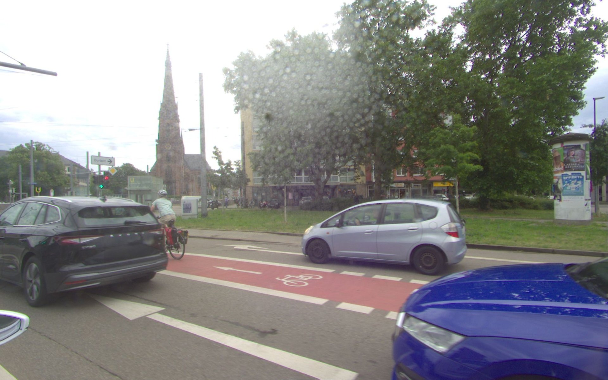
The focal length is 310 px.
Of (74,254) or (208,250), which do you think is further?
(208,250)

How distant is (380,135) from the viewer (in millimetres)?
30805

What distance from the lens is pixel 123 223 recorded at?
15.6ft

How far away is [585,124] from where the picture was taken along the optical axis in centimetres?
1972

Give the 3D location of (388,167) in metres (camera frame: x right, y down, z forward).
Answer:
(8.31, -2.68, 30.82)

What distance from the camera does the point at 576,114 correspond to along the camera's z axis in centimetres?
2246

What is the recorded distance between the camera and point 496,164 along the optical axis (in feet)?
82.9

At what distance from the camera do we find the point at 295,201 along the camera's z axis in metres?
50.9

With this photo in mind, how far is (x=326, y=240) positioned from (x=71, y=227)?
4795 mm

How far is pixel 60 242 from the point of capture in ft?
14.0

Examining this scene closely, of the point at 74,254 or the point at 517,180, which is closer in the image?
the point at 74,254

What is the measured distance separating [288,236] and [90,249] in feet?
29.4

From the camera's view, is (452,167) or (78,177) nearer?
(452,167)

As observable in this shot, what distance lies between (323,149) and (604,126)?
20.4 metres

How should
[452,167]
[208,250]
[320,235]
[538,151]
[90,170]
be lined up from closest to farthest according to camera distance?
1. [320,235]
2. [208,250]
3. [452,167]
4. [538,151]
5. [90,170]

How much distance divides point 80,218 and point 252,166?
38.0 metres

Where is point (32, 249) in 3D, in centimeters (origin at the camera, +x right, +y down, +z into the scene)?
(-408, 77, 466)

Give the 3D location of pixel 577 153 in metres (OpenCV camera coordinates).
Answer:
(12.70, -1.90, 14.45)

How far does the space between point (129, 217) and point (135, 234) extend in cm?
101

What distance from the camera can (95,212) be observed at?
5.40 m

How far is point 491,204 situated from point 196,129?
26.6 m

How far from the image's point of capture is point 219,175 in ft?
92.4

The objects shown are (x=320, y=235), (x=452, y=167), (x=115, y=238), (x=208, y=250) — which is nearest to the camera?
(x=115, y=238)
